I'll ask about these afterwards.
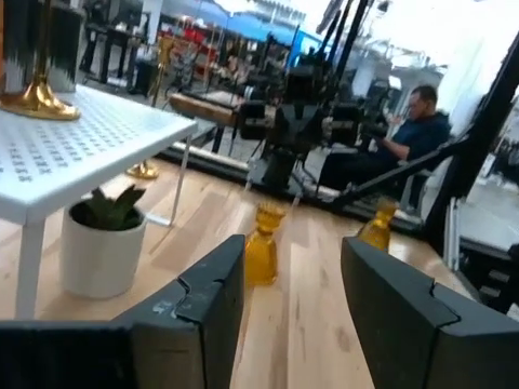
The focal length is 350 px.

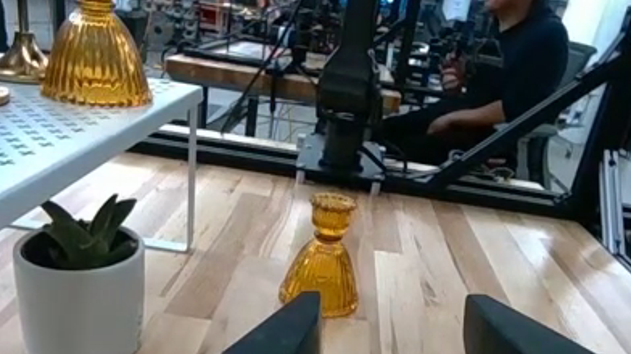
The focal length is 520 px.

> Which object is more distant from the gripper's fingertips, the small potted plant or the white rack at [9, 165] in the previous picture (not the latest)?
small potted plant
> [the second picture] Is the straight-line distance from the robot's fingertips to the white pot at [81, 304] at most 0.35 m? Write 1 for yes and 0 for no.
1
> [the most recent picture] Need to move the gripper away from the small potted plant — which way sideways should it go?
right
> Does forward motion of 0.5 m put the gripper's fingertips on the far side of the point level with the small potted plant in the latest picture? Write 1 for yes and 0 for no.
1
